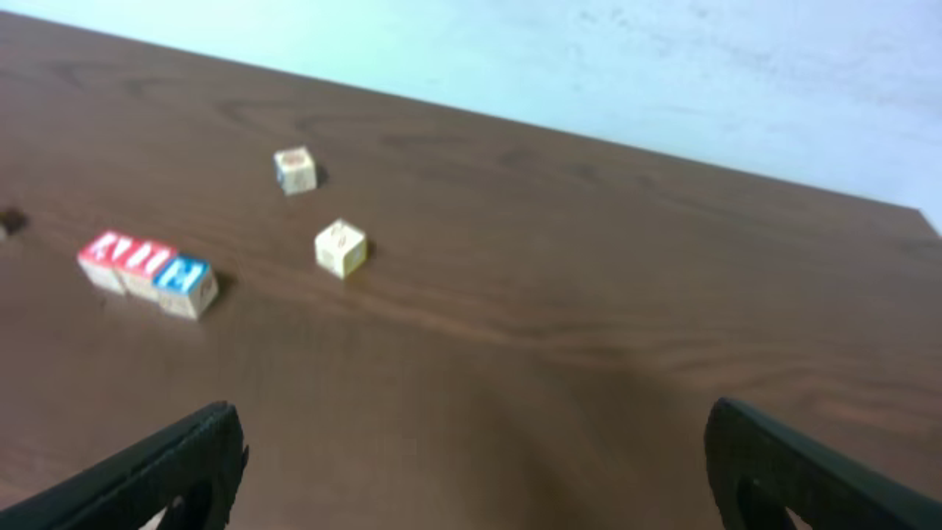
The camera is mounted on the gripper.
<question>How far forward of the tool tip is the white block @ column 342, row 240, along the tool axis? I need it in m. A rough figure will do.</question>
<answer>Roughly 0.29m ahead of the tips.</answer>
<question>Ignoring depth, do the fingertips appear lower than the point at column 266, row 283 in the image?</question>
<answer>Yes.</answer>
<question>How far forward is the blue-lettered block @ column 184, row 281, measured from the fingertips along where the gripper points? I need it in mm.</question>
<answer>About 230mm, forward only.</answer>
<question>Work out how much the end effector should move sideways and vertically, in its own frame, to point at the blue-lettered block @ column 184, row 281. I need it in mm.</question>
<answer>Move the gripper 203mm left and 82mm down.</answer>
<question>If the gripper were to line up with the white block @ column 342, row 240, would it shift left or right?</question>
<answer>Left!</answer>
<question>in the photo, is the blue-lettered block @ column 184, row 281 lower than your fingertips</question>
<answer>No.</answer>
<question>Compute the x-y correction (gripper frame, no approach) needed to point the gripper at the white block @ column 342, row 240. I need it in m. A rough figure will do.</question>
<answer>Shift 0.10m left and 0.07m down.</answer>
